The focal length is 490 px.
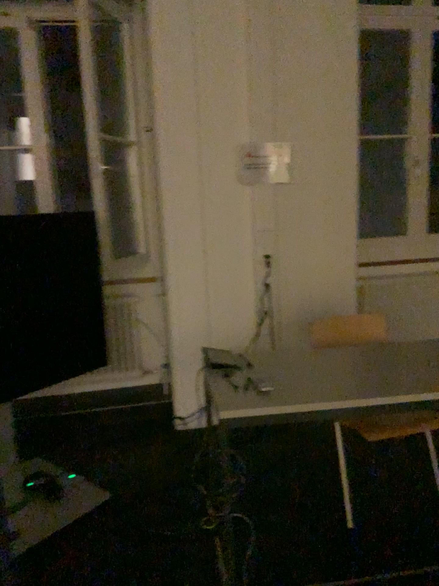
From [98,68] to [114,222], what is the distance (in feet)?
3.13

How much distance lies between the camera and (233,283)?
3.04 meters

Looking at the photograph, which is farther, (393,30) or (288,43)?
(393,30)

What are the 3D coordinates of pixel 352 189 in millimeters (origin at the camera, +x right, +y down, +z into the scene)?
(828, -598, 3041)

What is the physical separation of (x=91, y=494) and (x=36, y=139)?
2.17 m

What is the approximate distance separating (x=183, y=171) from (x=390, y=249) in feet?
5.82

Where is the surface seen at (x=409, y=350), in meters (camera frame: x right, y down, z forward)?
(0.83, 0.28, 2.14)

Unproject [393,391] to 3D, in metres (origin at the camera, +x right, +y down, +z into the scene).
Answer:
(0.63, 0.38, 1.77)

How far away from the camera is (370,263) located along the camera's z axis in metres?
3.69

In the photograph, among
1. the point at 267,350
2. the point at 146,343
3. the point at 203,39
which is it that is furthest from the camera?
the point at 146,343

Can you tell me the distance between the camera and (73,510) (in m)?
2.29

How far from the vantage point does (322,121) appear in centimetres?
294

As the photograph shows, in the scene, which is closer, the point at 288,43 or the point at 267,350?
the point at 267,350

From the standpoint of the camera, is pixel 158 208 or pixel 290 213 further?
pixel 158 208

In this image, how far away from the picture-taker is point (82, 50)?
8.80 feet

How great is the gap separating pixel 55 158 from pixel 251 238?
1386 mm

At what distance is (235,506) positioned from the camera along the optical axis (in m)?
2.31

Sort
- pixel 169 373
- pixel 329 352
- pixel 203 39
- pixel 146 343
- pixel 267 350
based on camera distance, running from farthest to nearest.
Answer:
pixel 146 343, pixel 169 373, pixel 203 39, pixel 267 350, pixel 329 352

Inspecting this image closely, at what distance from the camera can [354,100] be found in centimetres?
295

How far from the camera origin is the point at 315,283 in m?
3.11

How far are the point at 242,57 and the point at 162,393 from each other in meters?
2.25

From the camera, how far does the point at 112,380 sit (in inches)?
136

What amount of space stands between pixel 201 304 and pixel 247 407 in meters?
1.35
